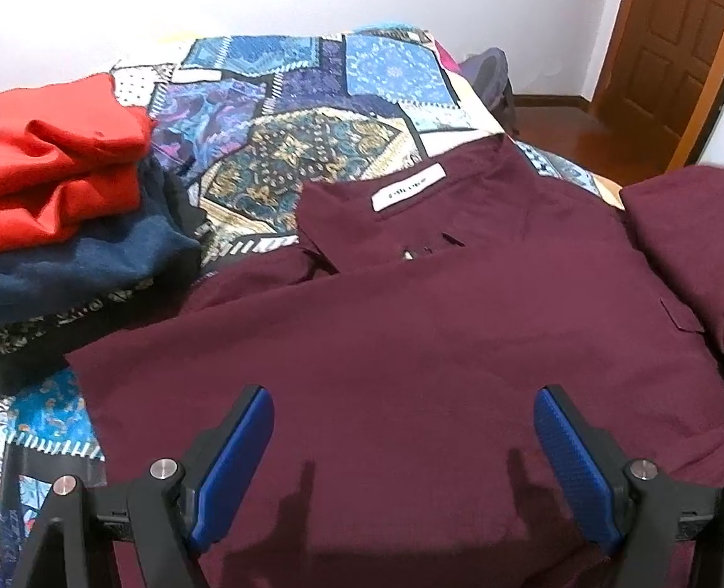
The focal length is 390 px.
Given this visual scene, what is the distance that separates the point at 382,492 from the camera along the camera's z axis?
157 mm

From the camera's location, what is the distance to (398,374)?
7.78 inches

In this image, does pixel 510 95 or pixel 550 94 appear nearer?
pixel 510 95

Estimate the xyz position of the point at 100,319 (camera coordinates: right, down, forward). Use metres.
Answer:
(-0.231, 0.023, 0.282)

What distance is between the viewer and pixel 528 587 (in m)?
0.11

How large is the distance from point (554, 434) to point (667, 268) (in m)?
0.20

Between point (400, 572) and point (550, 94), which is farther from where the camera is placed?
point (550, 94)

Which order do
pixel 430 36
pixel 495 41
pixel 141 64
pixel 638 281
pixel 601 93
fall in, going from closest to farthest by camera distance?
pixel 638 281 → pixel 141 64 → pixel 430 36 → pixel 495 41 → pixel 601 93

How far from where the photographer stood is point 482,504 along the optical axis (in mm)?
142

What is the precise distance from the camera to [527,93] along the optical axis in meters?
1.73

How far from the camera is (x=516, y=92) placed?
170.6 cm

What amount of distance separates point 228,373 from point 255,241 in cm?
13.8

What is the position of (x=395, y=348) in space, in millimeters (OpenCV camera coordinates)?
(18, 29, 208)

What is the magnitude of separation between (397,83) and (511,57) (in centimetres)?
136.6

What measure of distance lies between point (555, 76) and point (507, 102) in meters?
0.57

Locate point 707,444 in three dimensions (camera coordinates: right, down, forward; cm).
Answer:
(16.2, 7.4, 11.8)

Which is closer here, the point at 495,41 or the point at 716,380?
the point at 716,380

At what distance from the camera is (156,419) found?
20.8 centimetres

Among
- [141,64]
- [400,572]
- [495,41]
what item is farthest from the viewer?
[495,41]

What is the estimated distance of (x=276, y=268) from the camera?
274 millimetres

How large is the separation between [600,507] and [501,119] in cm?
180.0

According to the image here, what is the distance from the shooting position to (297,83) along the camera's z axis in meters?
0.56

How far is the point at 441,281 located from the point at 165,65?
618 mm
